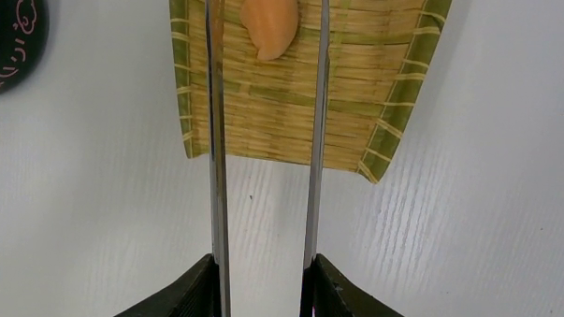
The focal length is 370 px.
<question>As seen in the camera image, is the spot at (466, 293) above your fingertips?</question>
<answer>no</answer>
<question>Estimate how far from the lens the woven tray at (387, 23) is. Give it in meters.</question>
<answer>0.223</answer>
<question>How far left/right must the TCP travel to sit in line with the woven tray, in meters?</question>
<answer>right: 0.075</answer>
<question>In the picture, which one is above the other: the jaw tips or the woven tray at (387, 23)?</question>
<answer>the woven tray at (387, 23)</answer>
